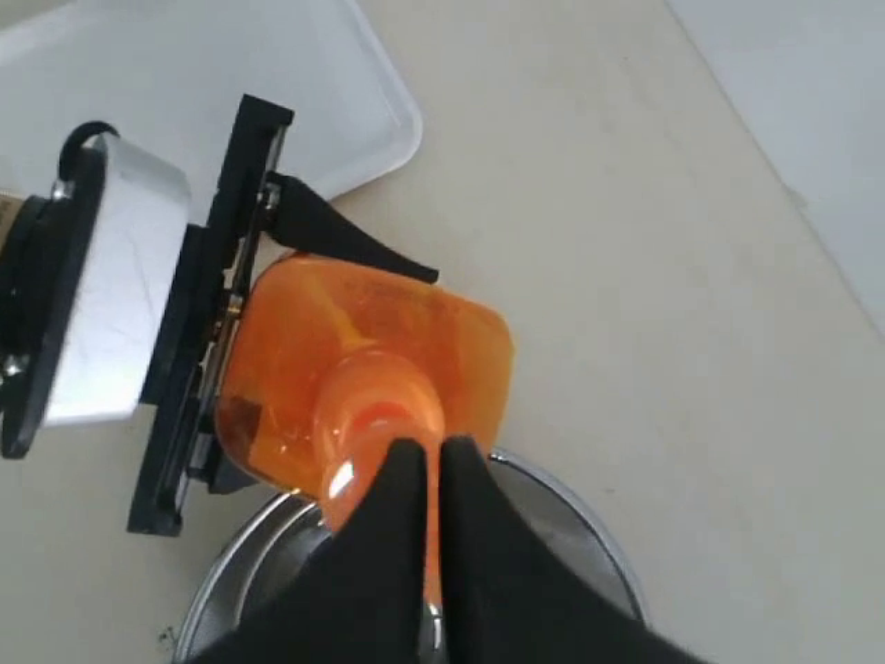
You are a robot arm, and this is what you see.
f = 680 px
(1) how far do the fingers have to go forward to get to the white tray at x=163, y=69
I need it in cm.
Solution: 33 centimetres
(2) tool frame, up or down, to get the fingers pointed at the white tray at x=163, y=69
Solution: up
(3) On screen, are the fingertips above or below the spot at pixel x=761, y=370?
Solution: below
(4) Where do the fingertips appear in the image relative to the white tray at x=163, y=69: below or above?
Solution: below
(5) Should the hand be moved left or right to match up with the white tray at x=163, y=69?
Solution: left
